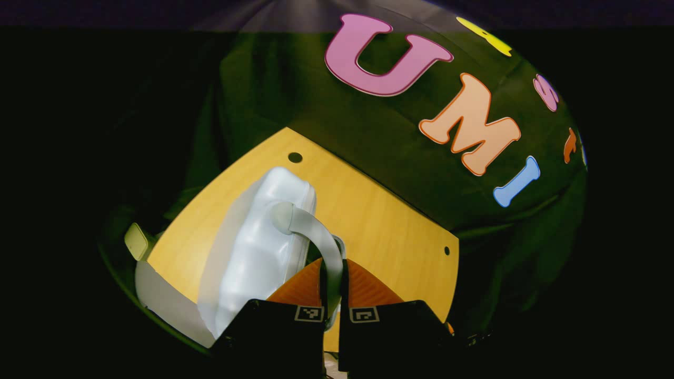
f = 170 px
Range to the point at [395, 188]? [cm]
approx. 65.1 cm

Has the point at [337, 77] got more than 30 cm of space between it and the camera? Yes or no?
yes

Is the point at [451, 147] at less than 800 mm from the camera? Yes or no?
yes

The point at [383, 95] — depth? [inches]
approx. 15.4 in

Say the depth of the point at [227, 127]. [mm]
approx. 658 mm

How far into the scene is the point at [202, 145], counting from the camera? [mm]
approx. 632 mm

